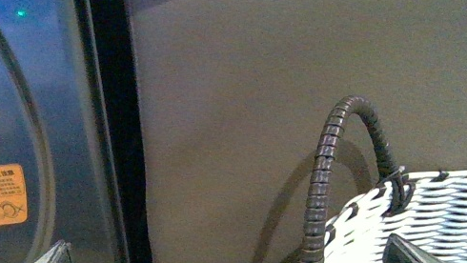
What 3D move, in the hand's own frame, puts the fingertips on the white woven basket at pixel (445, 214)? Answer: Right by 22.1 cm / down by 13.9 cm / forward by 19.1 cm
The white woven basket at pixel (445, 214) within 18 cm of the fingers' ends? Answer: No
